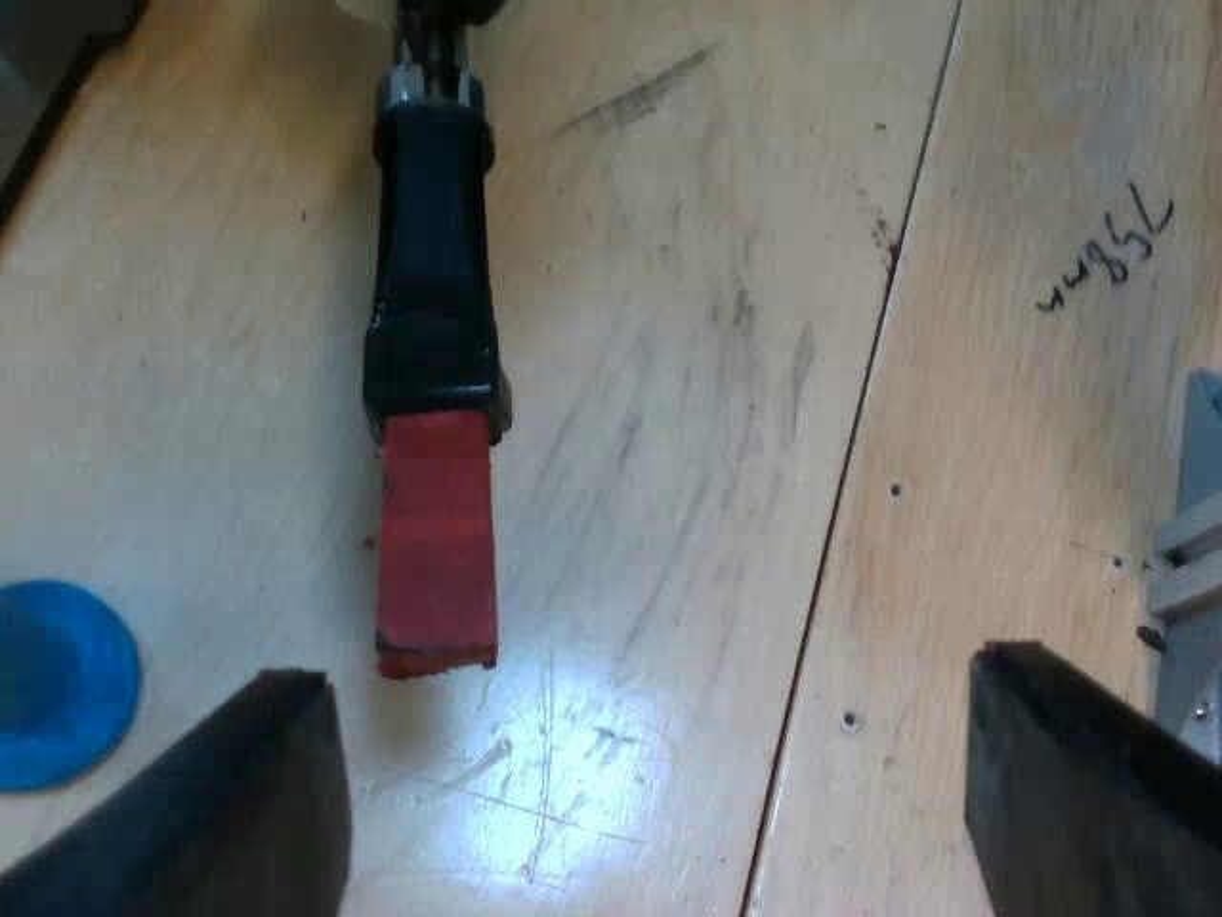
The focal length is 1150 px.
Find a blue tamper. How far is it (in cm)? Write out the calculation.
Location: (58, 684)
Edges: (70, 583), (70, 782)
Apparent size = 782 - 583 = 199 px
Physical size ~ 4.8 cm
Distance from the camera = focal length * physical size / apparent size = 1150 * 4.8 / 199 = 27.7 cm
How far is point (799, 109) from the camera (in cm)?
38.5
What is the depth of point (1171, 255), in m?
0.39
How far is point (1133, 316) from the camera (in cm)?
37.7
